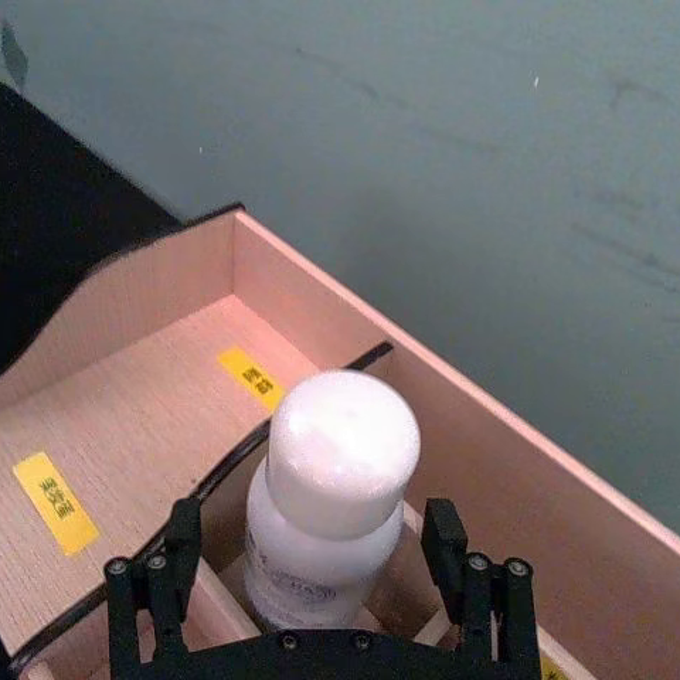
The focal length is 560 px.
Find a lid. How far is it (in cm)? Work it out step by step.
Position in the image: (344, 432)
Edge pixels: (334, 538), (351, 372)
Size in the image = sqrt((351 - 334)**2 + (538 - 372)**2) = 167 px
Physical size ~ 4.0 cm
Depth = focal length * physical size / size in the image = 560 * 4.0 / 167 = 13.4 cm
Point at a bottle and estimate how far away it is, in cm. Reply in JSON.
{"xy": [329, 482], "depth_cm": 12.1}
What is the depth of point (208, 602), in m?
0.187
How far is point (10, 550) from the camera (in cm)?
20.9
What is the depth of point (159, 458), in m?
0.241
